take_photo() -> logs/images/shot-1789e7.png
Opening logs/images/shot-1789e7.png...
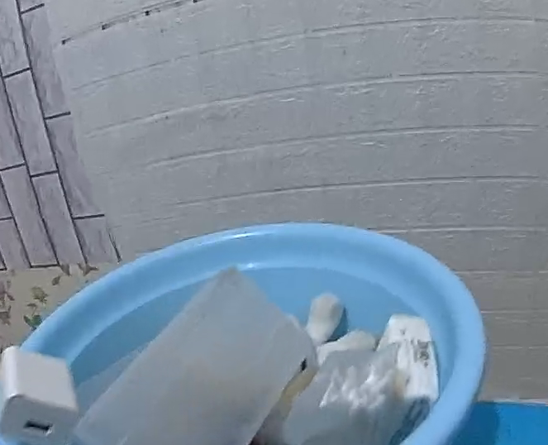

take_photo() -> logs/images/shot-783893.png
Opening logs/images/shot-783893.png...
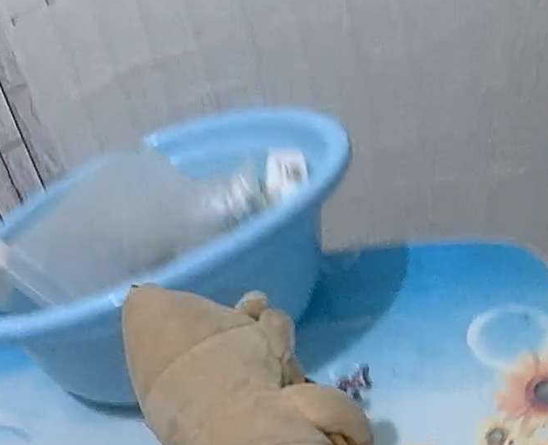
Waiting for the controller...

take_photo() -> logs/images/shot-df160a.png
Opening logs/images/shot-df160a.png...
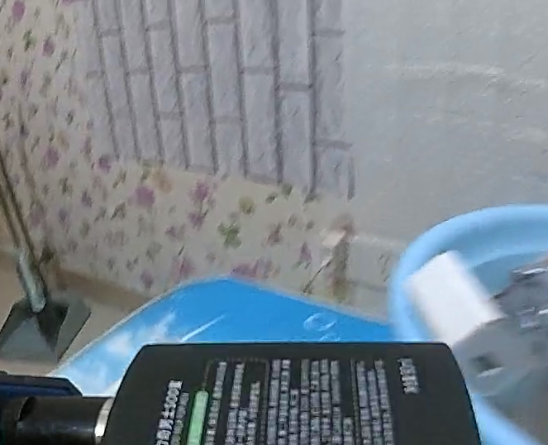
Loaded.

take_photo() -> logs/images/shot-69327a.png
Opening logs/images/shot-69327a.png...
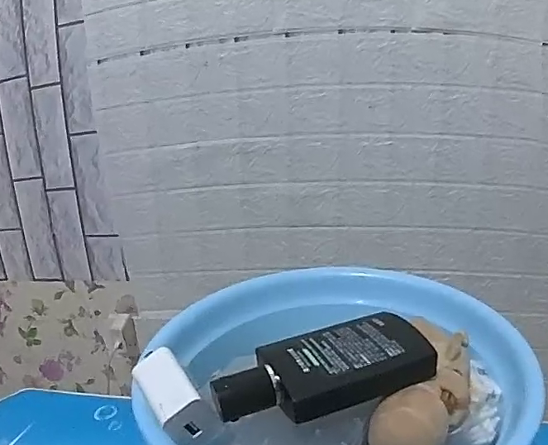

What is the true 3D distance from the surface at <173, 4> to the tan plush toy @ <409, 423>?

approximately 68.7 centimetres

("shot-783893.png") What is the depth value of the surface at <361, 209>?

approximately 84.2 centimetres

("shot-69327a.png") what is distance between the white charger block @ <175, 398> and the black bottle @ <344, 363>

approximately 8.9 centimetres

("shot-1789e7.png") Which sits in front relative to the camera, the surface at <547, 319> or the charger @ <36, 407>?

the charger @ <36, 407>

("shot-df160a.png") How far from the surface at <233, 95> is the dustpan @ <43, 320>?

approximately 82.8 centimetres

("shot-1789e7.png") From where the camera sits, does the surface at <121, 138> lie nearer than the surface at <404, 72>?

no

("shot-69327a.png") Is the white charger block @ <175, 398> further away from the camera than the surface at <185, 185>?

no

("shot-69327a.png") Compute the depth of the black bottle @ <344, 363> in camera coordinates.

approximately 25.4 centimetres

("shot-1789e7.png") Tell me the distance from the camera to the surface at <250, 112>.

approximately 72.1 centimetres

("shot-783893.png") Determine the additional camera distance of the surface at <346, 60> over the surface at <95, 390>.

approximately 48.2 centimetres

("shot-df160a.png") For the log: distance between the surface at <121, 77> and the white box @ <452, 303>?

approximately 102.3 centimetres

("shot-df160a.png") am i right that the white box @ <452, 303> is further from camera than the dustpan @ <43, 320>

no

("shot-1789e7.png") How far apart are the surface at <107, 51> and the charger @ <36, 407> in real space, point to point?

approximately 64.6 centimetres

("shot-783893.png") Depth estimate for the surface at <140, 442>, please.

approximately 24.0 centimetres

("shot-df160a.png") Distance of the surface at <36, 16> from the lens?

approximately 111.7 centimetres

